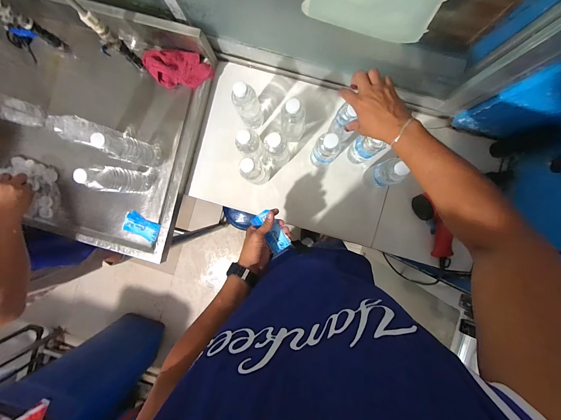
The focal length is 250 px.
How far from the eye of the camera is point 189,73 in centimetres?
67.4

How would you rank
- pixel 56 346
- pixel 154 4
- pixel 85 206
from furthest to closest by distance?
pixel 56 346 > pixel 85 206 > pixel 154 4

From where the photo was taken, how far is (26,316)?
184.4 cm

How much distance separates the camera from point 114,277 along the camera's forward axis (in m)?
1.52

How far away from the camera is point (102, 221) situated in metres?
0.74

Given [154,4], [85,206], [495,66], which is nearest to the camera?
[495,66]

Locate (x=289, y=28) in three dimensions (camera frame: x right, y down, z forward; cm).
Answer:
(2.1, -43.8, 60.1)

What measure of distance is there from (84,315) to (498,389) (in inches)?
76.63

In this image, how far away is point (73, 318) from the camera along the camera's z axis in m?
1.48

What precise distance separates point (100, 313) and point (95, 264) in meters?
0.72

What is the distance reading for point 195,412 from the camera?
0.25 metres

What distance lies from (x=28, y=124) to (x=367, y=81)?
2.870 ft

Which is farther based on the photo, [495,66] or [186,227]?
[186,227]

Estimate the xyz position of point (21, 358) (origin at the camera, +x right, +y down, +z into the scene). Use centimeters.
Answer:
(-141.0, 80.7, 135.3)

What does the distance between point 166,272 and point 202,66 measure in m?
1.25

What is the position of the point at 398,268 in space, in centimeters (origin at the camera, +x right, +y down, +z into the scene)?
(48.0, 23.8, 101.4)

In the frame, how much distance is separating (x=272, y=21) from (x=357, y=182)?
1.517ft

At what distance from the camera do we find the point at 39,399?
2.853ft

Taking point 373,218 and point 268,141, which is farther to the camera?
point 373,218

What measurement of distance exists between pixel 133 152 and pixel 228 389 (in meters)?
0.59

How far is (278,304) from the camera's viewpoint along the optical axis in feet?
1.34

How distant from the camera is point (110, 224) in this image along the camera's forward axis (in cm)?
73.3

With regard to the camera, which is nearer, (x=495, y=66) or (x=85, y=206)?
(x=495, y=66)
